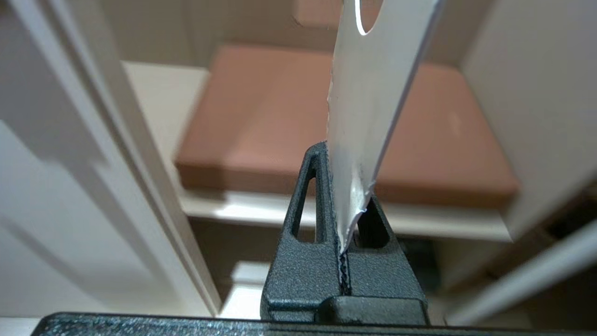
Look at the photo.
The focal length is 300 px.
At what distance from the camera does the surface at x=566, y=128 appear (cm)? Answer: 51.0
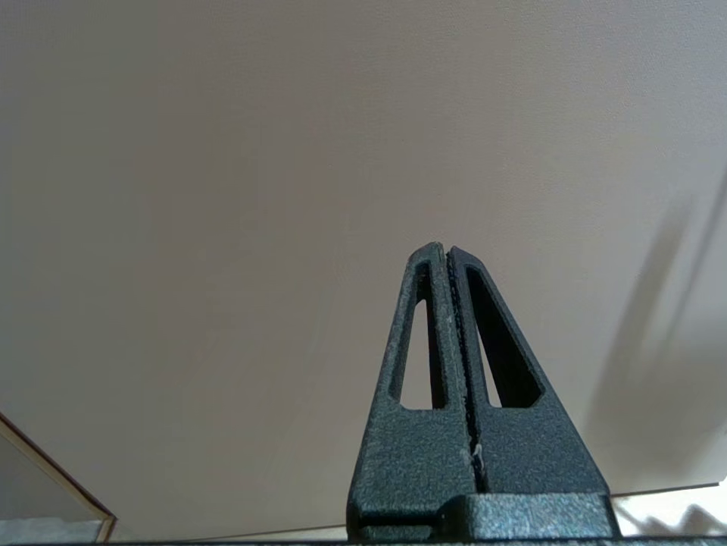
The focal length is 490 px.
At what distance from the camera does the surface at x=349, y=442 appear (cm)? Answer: 66.1
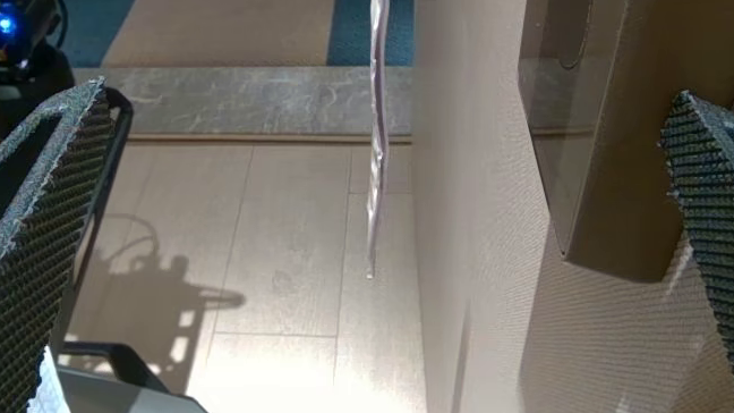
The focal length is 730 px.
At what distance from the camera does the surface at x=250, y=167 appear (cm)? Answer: 141.0
